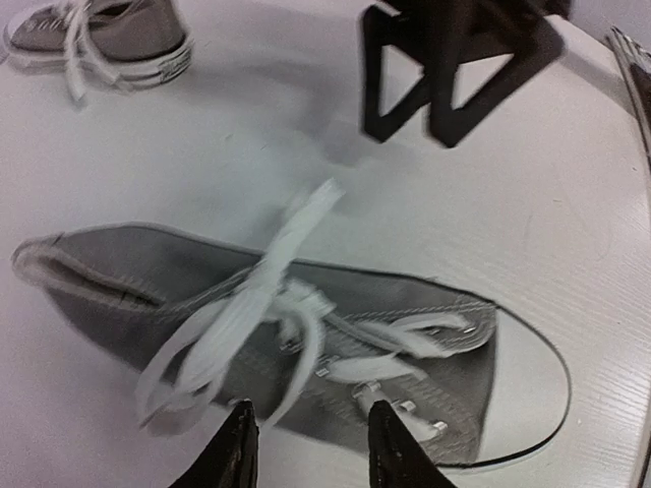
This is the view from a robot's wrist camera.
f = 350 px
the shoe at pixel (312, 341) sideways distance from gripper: Left by 0.002 meters.
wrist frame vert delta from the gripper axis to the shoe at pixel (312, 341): Up by 0.006 meters.
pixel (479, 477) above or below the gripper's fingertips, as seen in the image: Below.
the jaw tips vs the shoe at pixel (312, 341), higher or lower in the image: Lower.
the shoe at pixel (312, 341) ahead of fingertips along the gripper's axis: 0.026 meters.
